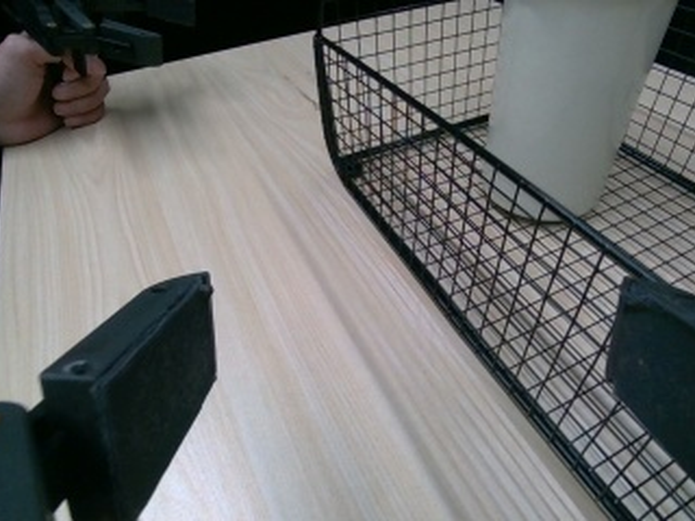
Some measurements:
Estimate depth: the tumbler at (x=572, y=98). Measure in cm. It's roughly 23.3 cm from the lens.
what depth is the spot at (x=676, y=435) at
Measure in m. Its depth is about 0.074 m.
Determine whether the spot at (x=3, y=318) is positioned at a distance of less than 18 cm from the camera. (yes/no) No.
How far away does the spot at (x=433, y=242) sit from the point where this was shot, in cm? Somewhere near 29.5 cm.
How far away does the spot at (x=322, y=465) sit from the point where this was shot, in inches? I'd estimate 7.9 in.
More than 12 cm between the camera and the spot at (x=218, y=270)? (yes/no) Yes.
